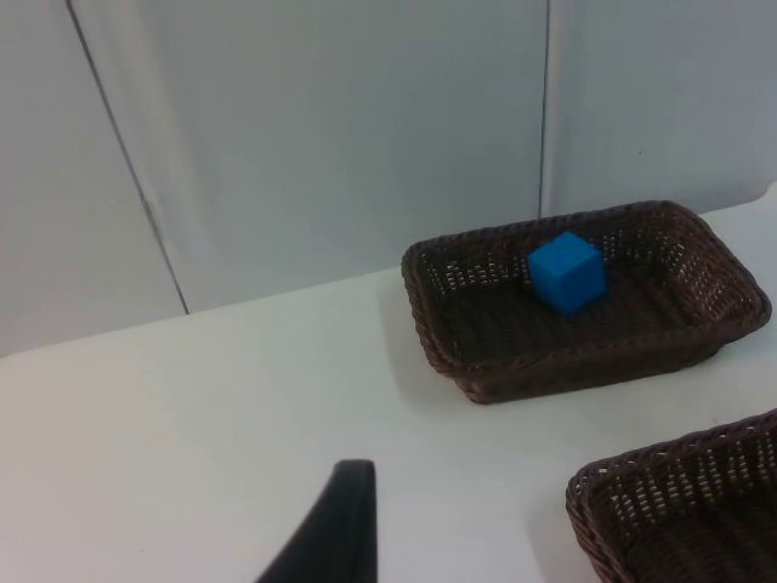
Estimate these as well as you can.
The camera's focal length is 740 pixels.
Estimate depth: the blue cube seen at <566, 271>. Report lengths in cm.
~68.0 centimeters
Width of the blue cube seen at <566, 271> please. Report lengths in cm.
~7.3 centimeters
